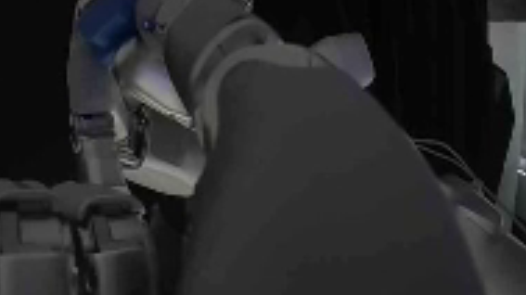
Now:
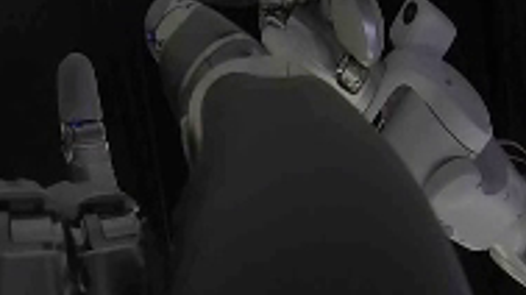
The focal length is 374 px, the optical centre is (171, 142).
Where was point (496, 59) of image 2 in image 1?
[381, 24]
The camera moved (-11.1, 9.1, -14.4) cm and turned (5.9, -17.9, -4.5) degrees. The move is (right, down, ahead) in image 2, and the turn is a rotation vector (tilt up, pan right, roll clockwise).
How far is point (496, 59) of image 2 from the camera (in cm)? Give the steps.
Same point in image 1: (381, 24)
Lens distortion: too large to triangulate
Depth ~ 103.4 cm
